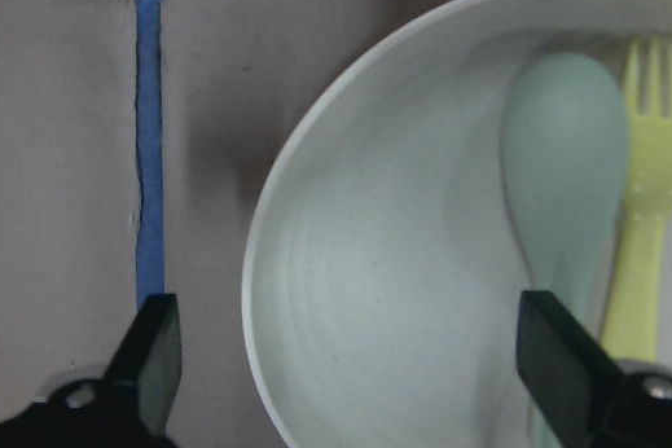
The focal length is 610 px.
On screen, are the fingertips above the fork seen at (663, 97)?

No.

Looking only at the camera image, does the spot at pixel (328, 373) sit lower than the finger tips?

Yes.

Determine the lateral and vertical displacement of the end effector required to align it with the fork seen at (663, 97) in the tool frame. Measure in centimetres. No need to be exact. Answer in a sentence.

It's 10 cm to the right and 5 cm up in the gripper's frame.

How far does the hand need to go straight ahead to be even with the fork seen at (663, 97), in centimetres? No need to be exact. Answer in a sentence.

Only counting the approach direction, the fork seen at (663, 97) is forward of the fingertip plane by 4 cm.

